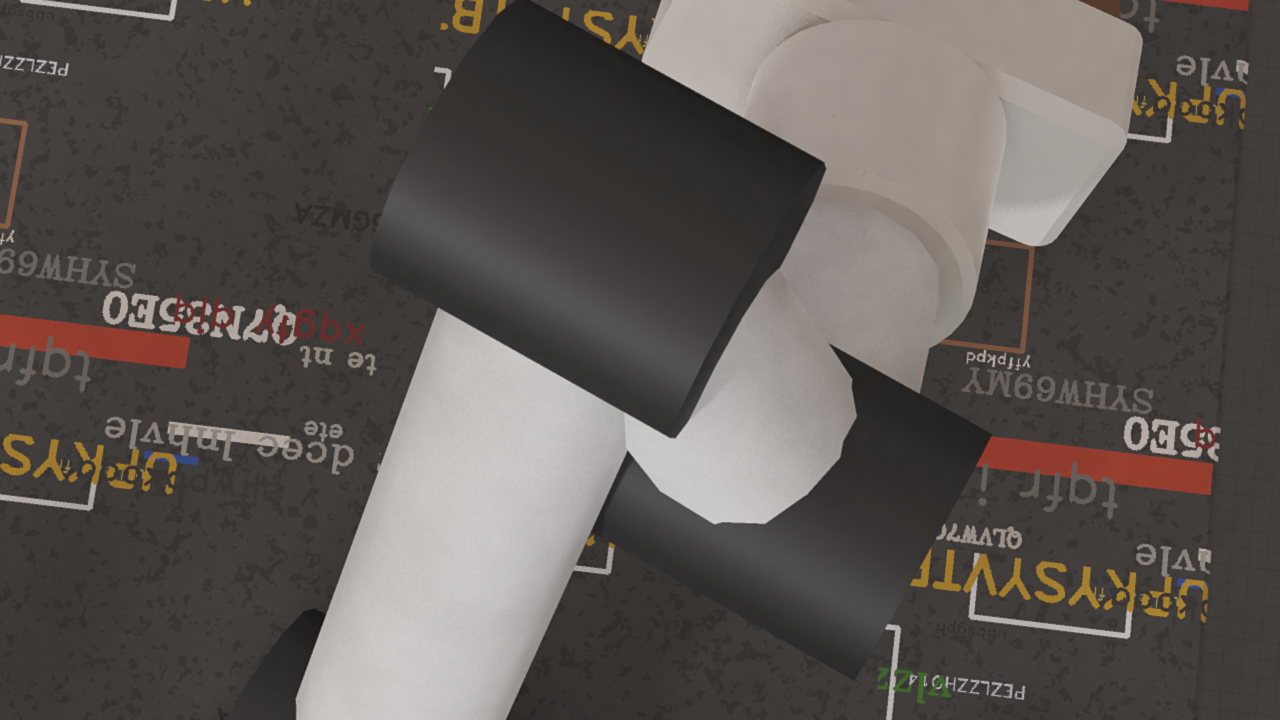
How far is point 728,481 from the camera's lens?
683mm

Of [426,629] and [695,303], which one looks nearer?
[695,303]

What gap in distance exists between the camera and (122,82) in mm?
1037

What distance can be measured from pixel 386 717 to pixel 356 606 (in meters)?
0.031

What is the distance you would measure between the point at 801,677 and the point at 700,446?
1.103ft

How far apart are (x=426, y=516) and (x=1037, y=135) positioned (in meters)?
0.215

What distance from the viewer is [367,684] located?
2.422ft

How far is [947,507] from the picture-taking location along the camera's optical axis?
692 millimetres

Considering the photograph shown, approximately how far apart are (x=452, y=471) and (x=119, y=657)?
344 millimetres

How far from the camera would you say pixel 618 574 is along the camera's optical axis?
3.286ft

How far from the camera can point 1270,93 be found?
2035mm

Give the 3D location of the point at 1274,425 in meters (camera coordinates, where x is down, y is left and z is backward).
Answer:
(0.043, -0.413, -1.981)

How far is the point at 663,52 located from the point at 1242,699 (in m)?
1.220

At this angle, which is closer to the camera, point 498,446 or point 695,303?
point 695,303

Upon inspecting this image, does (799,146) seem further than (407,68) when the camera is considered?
No

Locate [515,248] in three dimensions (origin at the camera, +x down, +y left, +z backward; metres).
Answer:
(-0.023, 0.025, -0.622)

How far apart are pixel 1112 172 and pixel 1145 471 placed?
0.104 m

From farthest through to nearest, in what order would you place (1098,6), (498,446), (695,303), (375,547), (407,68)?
(407,68)
(1098,6)
(375,547)
(498,446)
(695,303)

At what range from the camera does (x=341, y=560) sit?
1.000 metres

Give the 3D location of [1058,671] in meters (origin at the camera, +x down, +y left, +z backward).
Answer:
(0.102, -0.137, -0.998)

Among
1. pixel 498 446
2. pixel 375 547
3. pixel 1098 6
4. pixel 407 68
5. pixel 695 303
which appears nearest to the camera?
pixel 695 303

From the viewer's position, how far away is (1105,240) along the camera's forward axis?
103.3 centimetres

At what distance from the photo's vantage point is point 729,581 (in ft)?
2.315
